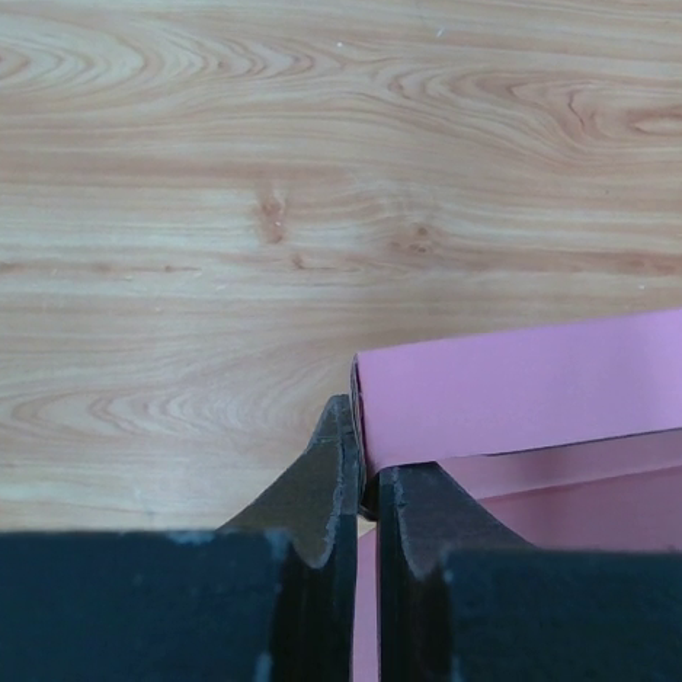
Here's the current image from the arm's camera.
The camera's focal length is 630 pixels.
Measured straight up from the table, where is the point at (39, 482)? 0.0cm.
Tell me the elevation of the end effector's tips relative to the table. 22.9cm.
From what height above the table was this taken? 37.9cm.
